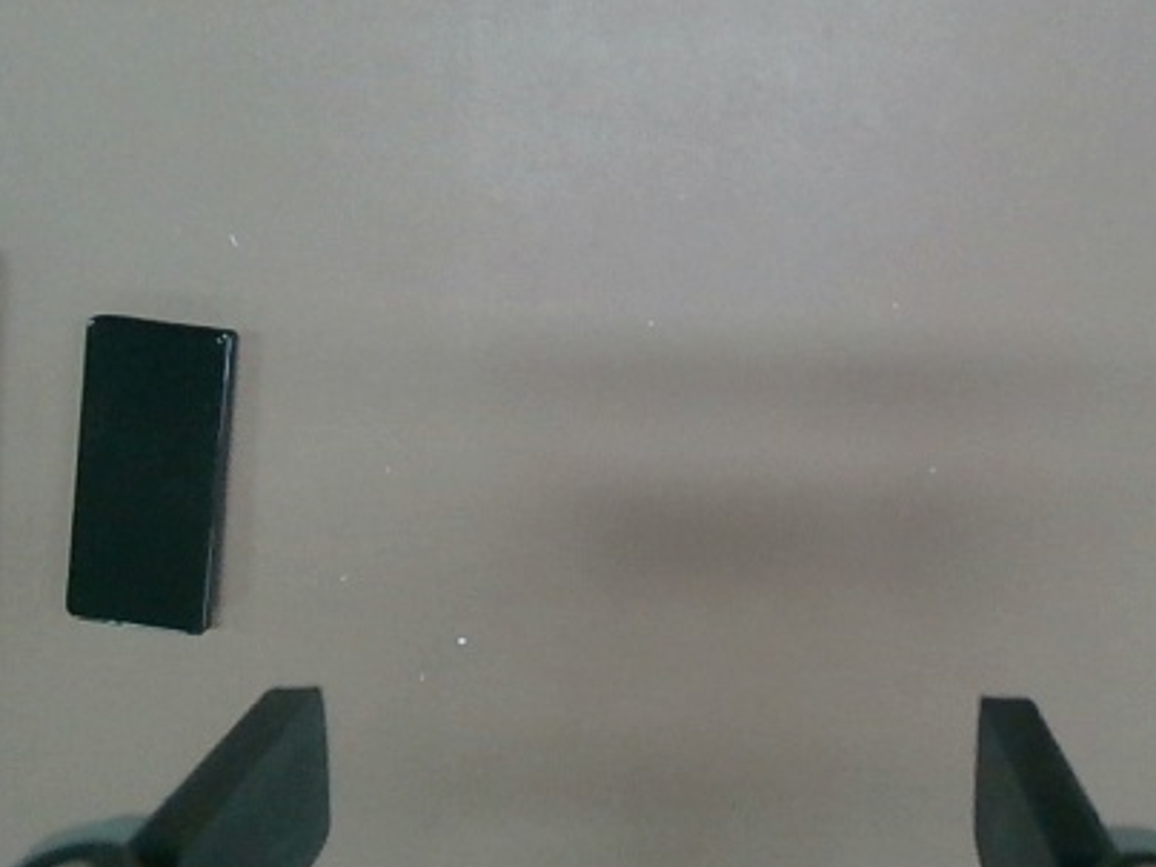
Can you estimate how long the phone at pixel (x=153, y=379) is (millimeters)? 154 millimeters
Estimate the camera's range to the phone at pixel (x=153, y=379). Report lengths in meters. 0.551 meters
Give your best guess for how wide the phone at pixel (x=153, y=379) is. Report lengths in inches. 2.9 inches
